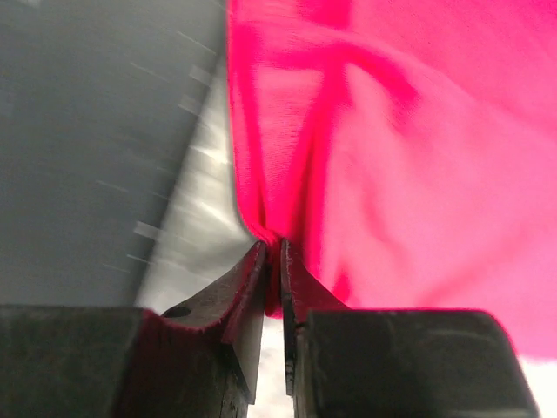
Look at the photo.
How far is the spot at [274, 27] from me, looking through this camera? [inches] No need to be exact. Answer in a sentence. In this image, the depth of the spot at [274, 27] is roughly 5in.
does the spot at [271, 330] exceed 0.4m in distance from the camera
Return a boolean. false
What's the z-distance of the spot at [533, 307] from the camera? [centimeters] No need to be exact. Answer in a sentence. The estimated depth of the spot at [533, 307] from the camera is 19cm.
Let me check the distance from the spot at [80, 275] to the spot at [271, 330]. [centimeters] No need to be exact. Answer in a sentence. Taking depth into account, the spot at [80, 275] and the spot at [271, 330] are 9cm apart.
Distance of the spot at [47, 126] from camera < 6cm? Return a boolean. false
